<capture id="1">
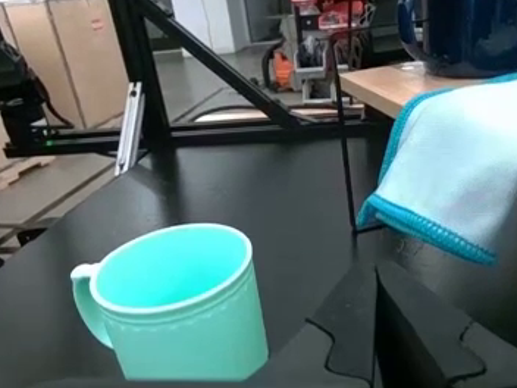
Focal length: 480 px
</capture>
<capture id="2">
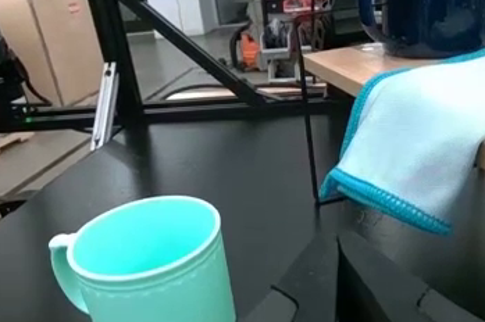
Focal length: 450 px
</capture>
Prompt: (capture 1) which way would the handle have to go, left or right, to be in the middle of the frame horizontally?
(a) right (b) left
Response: (a) right

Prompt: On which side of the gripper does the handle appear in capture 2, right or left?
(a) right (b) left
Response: (b) left

